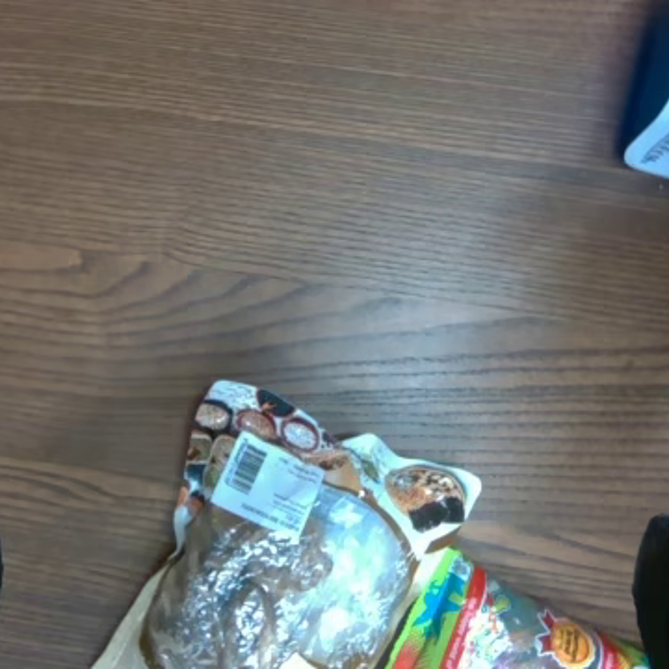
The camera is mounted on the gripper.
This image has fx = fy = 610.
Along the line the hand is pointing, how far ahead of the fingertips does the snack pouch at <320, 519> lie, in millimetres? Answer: approximately 161mm
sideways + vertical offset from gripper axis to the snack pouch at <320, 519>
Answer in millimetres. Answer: right 5mm, then down 144mm
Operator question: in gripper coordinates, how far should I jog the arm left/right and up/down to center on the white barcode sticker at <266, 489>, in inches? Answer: left 0.9in, then down 5.2in
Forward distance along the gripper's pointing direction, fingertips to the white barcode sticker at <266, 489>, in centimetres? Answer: approximately 16.9cm
